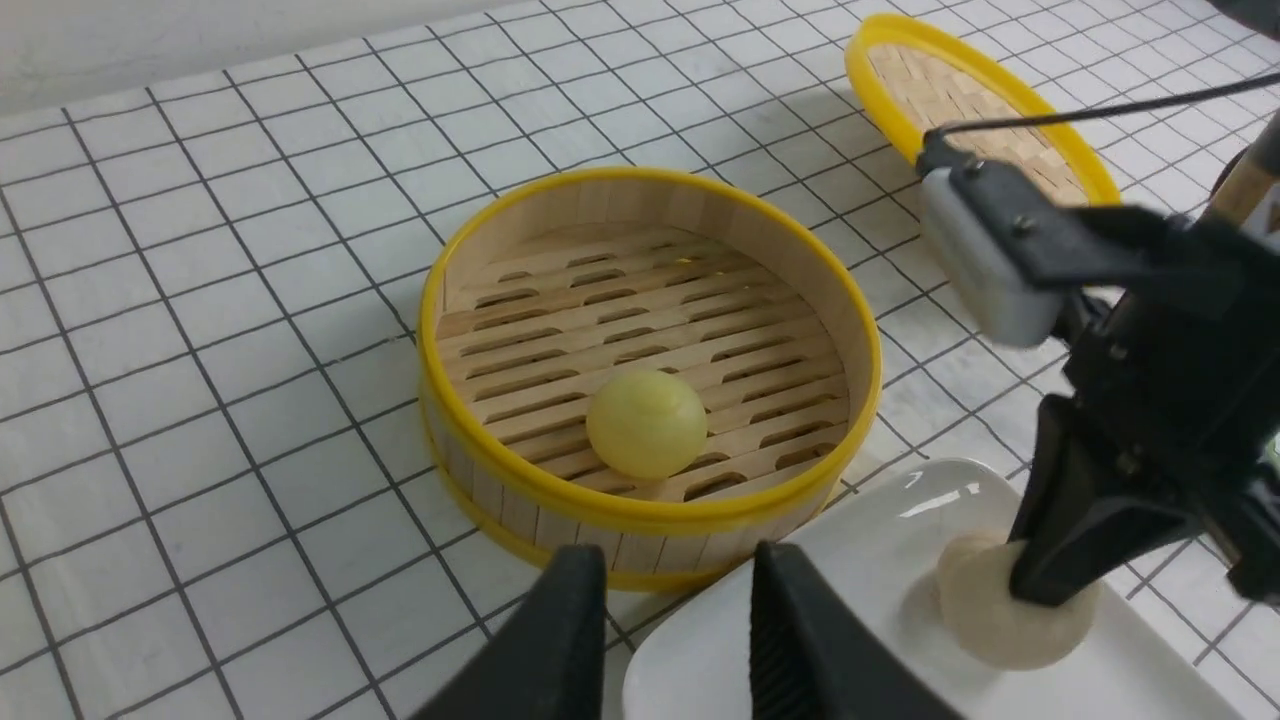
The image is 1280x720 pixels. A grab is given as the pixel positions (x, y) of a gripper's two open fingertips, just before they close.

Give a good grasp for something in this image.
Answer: [[565, 417], [723, 458]]

